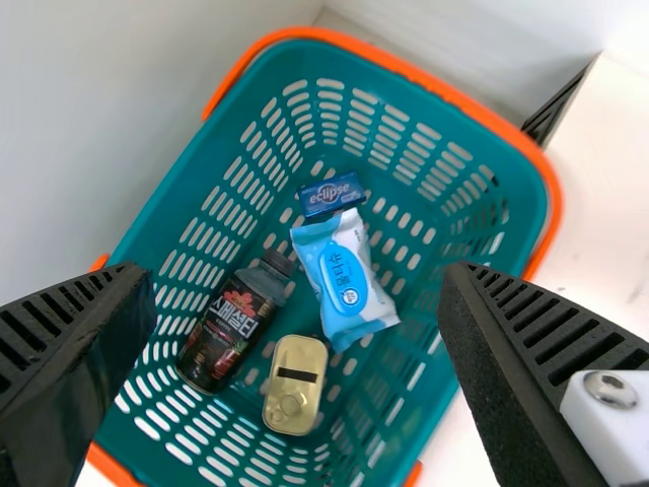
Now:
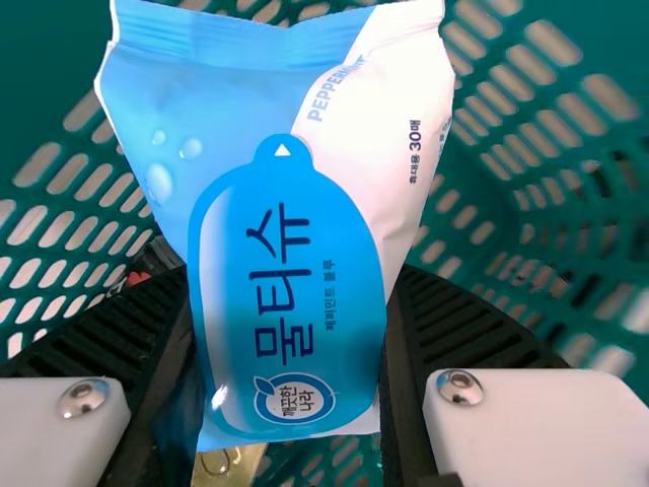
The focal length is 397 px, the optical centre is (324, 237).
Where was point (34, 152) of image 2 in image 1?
[188, 225]
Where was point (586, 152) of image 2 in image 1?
[461, 177]
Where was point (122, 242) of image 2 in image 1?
[210, 279]
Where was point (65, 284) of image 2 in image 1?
[183, 308]
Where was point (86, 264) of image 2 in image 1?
[193, 294]
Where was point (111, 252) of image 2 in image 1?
[204, 286]
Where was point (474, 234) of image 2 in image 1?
[424, 238]
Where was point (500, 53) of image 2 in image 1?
[407, 136]
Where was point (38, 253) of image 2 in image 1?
[177, 285]
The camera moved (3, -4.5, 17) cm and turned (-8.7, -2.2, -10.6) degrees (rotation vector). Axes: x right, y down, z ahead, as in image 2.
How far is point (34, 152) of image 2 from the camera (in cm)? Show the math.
Same point in image 1: (188, 225)
Lens distortion: small
Without the rotation = (188, 225) rotated by (8.7, 2.2, 10.6) degrees = (212, 141)
Shift in x = 212 - 34 = 178 px
Pixels from centre = 212 - 324 = -112 px
Depth = (focal length * move right - pixels from centre * move ahead) / shift = (397 * 3 - (-112) * 17) / 178 = (1191 - (-1904)) / 178 = 3095 / 178 = 17.4 cm
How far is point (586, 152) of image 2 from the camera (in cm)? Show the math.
Same point in image 1: (461, 177)
Lens distortion: small
Without the rotation = (461, 177) rotated by (8.7, 2.2, 10.6) degrees = (498, 142)
Shift in x = 498 - 586 = -88 px
Pixels from centre = 498 - 324 = 174 px
Depth = (focal length * move right - pixels from centre * move ahead) / shift = (397 * 3 - 174 * 17) / (-88) = (1191 - 2958) / (-88) = -1767 / (-88) = 20.1 cm
